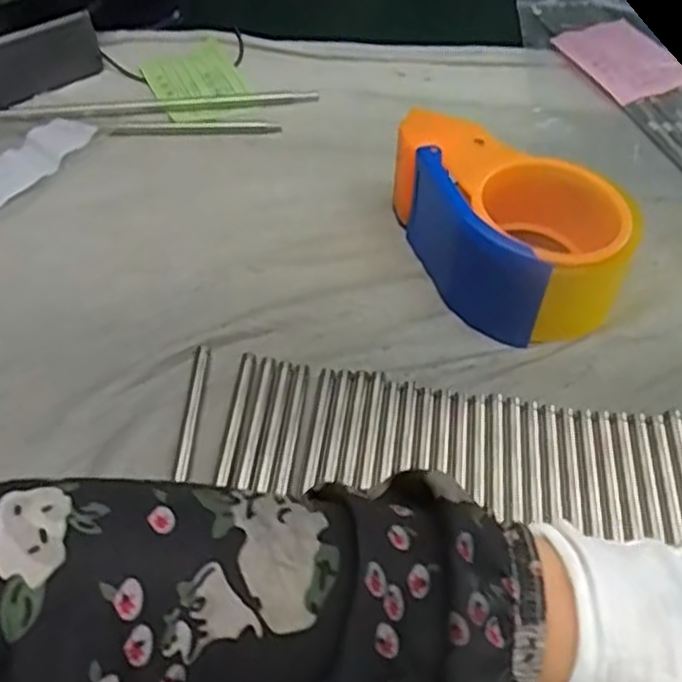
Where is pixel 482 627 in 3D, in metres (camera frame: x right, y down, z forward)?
(0.038, 0.077, 0.205)

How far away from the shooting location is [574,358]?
378 millimetres

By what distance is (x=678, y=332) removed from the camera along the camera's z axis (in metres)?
0.390

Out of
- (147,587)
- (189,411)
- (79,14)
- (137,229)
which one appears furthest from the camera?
(79,14)

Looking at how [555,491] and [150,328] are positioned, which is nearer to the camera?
[555,491]

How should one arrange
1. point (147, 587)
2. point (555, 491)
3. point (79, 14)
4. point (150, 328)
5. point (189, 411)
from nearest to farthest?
1. point (147, 587)
2. point (555, 491)
3. point (189, 411)
4. point (150, 328)
5. point (79, 14)

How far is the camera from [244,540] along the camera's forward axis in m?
0.203

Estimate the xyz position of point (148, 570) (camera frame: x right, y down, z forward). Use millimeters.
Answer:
(-48, 57, 190)

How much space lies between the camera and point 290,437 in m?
0.347

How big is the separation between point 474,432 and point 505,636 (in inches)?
5.57

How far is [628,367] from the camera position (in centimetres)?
37.4

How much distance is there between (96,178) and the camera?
19.30 inches

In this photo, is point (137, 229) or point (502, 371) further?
point (137, 229)

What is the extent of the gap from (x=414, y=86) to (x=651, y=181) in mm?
186

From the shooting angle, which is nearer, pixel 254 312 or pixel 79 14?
pixel 254 312

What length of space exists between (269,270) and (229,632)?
0.261 meters

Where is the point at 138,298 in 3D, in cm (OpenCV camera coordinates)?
(-11.0, -2.3, 41.5)

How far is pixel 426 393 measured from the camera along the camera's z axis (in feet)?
1.182

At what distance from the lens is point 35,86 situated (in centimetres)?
57.4

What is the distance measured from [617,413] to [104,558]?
24.7 centimetres

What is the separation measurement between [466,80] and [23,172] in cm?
32.2

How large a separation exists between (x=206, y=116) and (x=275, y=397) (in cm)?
27.8

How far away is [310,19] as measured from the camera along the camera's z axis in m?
0.907
